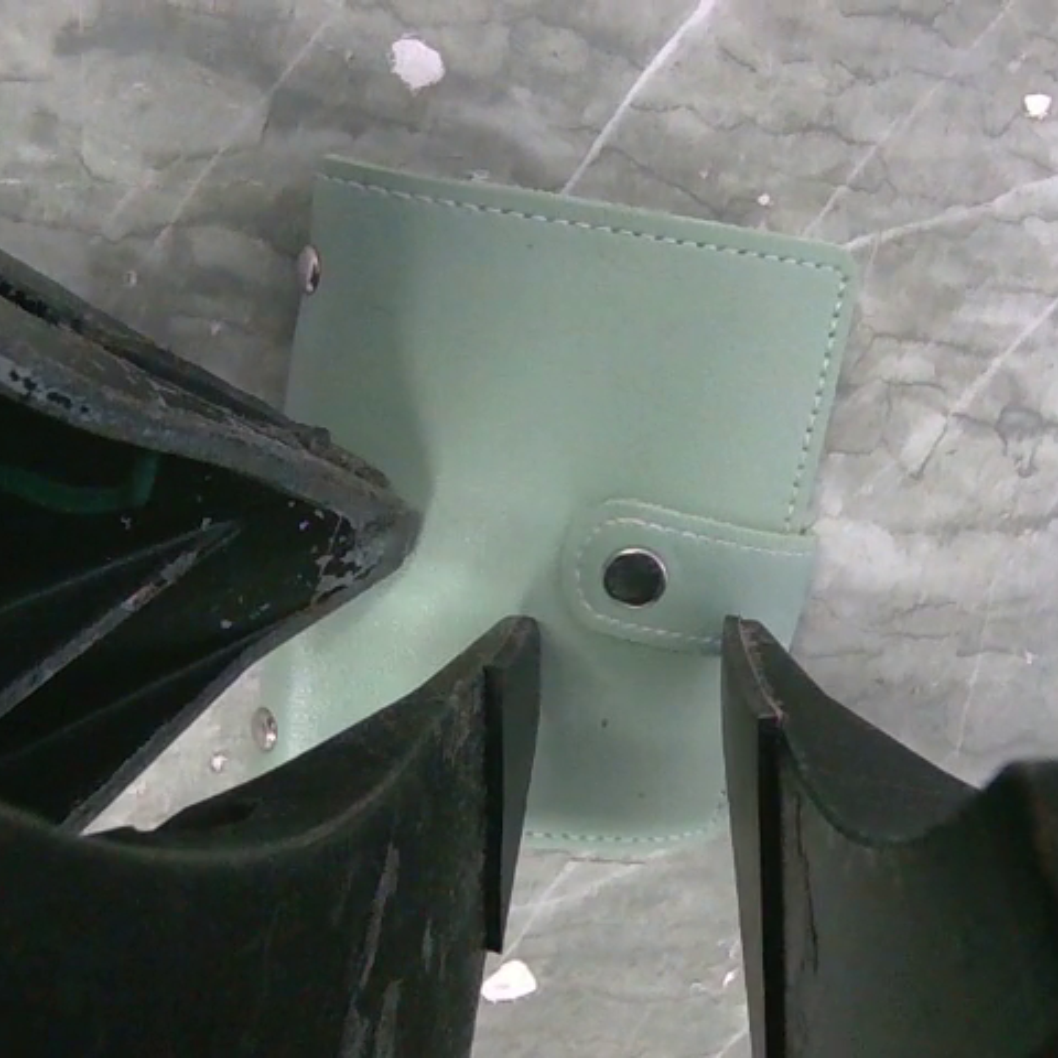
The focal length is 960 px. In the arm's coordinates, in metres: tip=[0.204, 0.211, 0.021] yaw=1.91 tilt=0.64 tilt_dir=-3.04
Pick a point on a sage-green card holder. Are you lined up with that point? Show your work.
Sage-green card holder: pixel (567, 353)
Where the gripper would land if it went straight down: (617, 612)
Offset right in the picture ≈ -0.007 m
Offset up in the picture ≈ 0.044 m
Picture right, in the arm's axes = (cos(yaw), sin(yaw)) = (cos(1.91), sin(1.91)) = (-0.333, 0.943)
Picture up, in the arm's axes = (-sin(yaw), cos(yaw)) = (-0.943, -0.333)
Move = offset right × picture right + offset up × picture up = -0.007 × (-0.333, 0.943) + 0.044 × (-0.943, -0.333) = (-0.039, -0.021) m
Target = tip + move = (0.204, 0.211) + (-0.039, -0.021) = (0.165, 0.190) m
Length of the move = √((-0.039)² + (-0.021)²) = 0.044 m
Lined up (within 0.02 m)? 0.044 ≥ 0.02, so no
